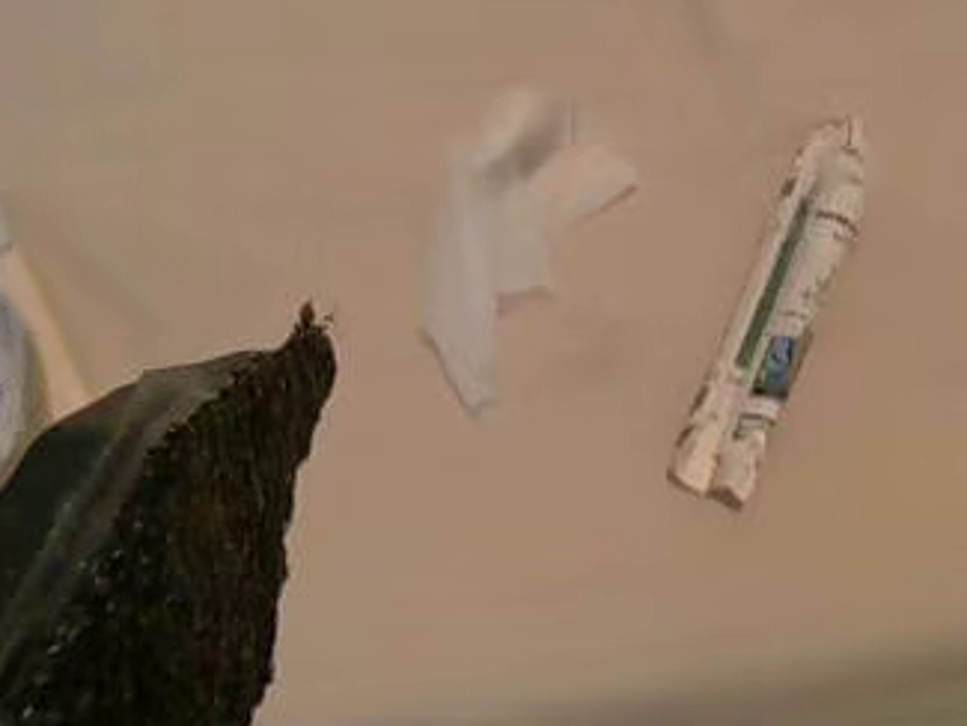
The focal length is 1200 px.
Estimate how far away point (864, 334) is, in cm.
39.6
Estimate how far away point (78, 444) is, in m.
0.08
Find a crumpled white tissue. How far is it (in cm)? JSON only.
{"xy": [516, 212], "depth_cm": 43.2}
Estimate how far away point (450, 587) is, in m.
0.37
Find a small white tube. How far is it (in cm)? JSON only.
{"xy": [772, 304], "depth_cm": 39.6}
